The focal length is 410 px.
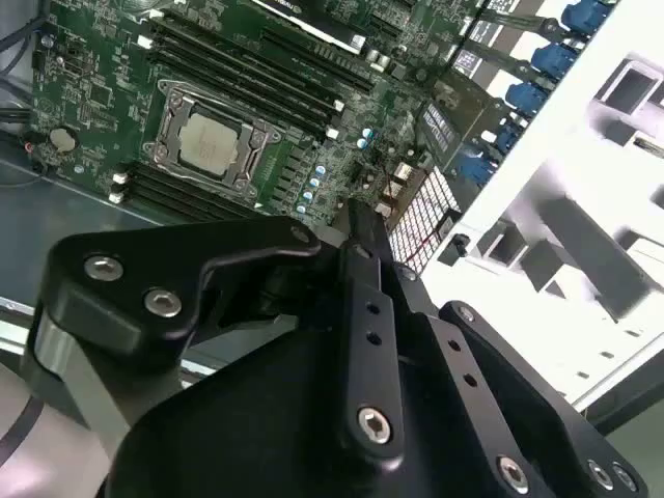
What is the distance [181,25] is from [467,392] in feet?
1.040

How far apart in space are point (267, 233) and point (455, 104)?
0.195m

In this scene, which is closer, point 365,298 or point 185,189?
point 365,298

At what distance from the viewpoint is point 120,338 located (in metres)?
0.067

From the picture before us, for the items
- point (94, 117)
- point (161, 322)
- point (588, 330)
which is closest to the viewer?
point (161, 322)

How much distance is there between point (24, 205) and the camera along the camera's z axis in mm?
325

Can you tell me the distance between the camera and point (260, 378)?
7.2 cm

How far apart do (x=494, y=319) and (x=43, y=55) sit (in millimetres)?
485

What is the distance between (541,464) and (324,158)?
0.953 feet

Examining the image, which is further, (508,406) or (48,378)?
(508,406)

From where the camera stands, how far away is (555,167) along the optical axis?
356mm

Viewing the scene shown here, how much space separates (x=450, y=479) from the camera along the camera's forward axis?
0.067m

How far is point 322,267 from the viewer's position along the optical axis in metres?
0.115

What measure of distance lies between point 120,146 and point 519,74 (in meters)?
0.308

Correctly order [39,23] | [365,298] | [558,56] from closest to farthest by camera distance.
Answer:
1. [365,298]
2. [558,56]
3. [39,23]

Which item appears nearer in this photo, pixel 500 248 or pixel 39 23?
pixel 39 23

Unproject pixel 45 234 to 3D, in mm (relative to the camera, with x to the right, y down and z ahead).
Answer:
(-219, -9, 312)

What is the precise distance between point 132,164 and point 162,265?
0.312 m

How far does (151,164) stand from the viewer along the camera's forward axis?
13.94 inches

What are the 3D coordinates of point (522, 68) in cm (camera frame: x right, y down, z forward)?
(9.5, -8.8, 20.2)

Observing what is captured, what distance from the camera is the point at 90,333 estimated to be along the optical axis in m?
0.069

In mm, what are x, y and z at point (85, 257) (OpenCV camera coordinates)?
(-44, 2, 73)

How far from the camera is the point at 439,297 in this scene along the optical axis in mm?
443
